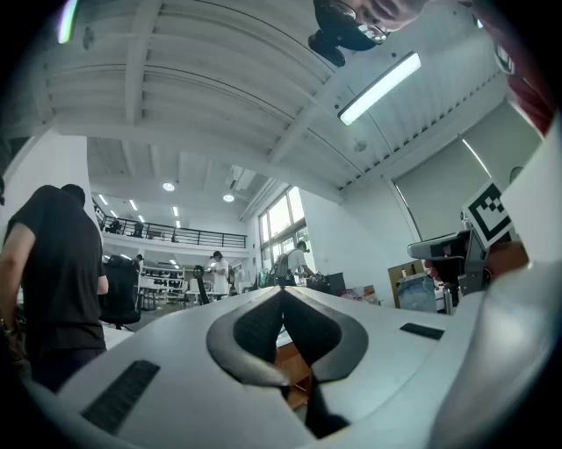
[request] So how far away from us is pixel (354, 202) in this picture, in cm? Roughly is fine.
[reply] 300 cm.
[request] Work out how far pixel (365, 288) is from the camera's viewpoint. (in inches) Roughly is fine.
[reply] 95 in.
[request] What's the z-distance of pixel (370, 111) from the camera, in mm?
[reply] 1412 mm.
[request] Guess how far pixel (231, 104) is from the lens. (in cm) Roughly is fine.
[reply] 126 cm.
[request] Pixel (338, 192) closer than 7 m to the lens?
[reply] Yes.
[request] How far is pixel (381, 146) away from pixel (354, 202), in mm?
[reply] 1403 mm.
